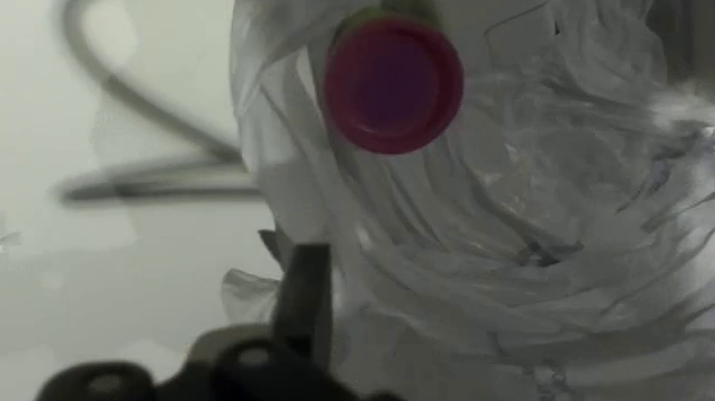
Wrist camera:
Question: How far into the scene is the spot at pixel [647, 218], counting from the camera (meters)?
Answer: I'd say 0.374 m.

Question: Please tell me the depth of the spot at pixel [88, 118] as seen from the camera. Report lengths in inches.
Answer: 13.4 in from the camera.

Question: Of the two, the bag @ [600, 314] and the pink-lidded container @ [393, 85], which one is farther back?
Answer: That's the bag.

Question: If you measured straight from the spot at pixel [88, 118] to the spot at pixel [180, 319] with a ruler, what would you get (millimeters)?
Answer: ~101 mm

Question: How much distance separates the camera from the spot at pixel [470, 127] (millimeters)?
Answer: It's 354 mm away.

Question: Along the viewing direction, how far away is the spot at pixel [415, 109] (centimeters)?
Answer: It's 29.6 cm away.

